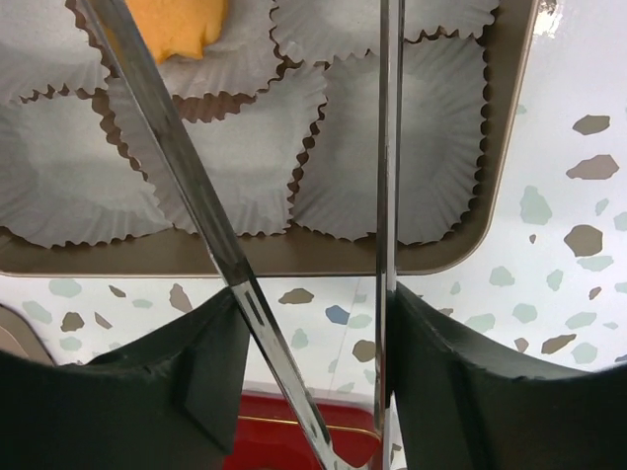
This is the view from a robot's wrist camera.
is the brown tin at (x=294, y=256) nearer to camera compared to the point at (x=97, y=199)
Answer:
yes
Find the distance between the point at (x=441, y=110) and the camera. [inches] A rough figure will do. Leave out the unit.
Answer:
6
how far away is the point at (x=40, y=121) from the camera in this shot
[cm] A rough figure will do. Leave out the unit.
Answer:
16
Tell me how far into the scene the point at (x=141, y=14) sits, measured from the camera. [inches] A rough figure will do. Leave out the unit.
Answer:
5
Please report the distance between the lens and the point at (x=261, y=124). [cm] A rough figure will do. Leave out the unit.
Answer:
16
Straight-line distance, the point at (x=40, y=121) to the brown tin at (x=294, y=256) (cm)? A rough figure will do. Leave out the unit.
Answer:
12
